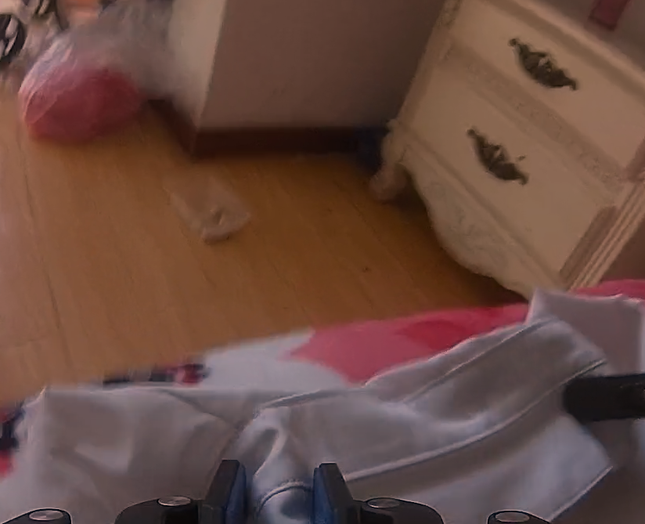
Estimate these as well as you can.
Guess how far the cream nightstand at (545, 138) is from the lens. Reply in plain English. I'd estimate 89.2 cm.
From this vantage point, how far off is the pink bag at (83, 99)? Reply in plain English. I'd estimate 110.4 cm.
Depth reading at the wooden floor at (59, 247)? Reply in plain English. 91.1 cm, roughly.
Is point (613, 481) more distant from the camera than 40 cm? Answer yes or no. no
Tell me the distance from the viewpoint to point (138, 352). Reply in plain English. I'd estimate 80.0 cm.
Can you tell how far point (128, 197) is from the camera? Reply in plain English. 105.7 cm or so.
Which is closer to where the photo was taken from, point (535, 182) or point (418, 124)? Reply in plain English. Closer: point (535, 182)
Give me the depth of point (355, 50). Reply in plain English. The camera is 121.7 cm from point (355, 50).
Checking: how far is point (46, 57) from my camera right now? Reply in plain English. The camera is 114.3 cm from point (46, 57).
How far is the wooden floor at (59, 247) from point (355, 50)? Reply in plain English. Looks like 73.6 cm.
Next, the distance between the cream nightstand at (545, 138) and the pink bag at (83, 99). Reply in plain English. Estimated: 88.2 cm.
